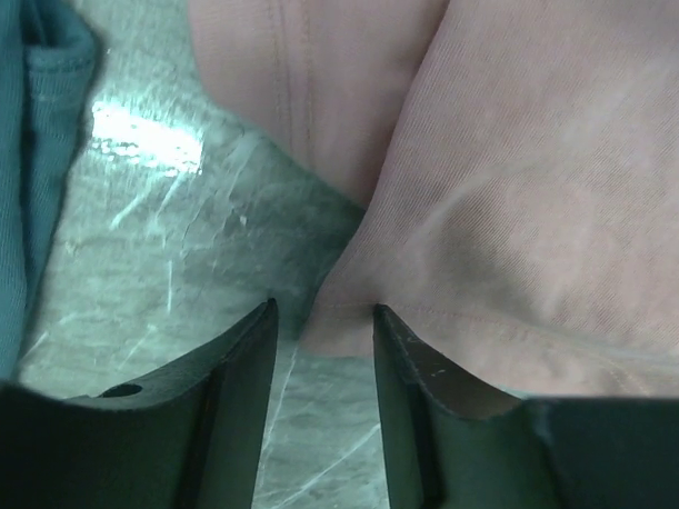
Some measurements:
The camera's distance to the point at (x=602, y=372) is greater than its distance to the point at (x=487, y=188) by 5 cm.
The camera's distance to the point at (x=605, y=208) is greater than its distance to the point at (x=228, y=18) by 3 cm.
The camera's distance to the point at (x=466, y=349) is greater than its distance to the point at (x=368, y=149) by 5 cm.
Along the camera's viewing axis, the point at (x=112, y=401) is 6 cm out.
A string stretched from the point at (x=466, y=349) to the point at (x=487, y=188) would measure 7 cm.
